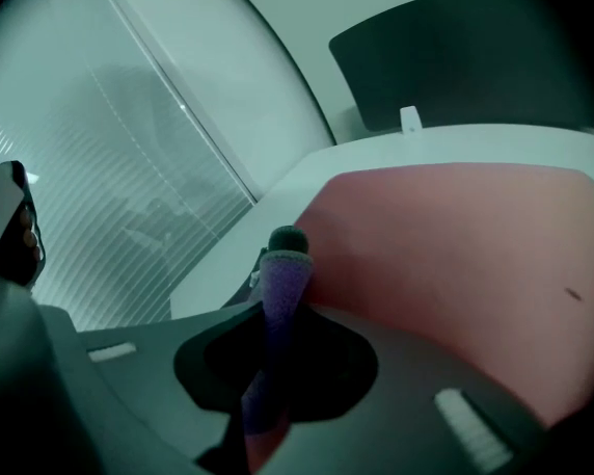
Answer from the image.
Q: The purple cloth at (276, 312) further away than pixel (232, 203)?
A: no
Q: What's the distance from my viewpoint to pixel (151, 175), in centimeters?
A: 27.3 centimeters
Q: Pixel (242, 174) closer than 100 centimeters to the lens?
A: yes
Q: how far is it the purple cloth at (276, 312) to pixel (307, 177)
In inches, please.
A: 14.7 inches
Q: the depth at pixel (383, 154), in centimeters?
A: 28.9 centimeters
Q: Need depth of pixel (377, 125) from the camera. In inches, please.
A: 12.5 inches
